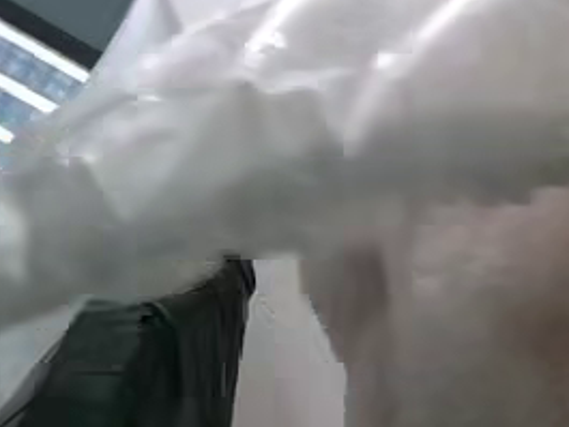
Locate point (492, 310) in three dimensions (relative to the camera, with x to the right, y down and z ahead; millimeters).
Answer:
(16, 8, 65)

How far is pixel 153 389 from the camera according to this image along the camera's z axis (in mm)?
69

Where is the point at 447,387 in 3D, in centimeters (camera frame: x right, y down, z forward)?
(1.3, 1.4, 6.8)

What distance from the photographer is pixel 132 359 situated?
0.070 metres

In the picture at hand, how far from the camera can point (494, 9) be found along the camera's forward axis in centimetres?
7.1

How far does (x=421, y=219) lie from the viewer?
72 millimetres

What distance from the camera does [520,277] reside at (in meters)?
0.064

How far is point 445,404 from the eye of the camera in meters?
0.068

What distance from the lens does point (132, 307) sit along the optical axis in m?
0.077

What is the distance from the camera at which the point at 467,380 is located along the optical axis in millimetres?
67

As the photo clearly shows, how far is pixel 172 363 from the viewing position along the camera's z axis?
7.4cm

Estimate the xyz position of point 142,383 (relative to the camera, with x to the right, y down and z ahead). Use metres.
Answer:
(-0.011, 0.013, 0.068)
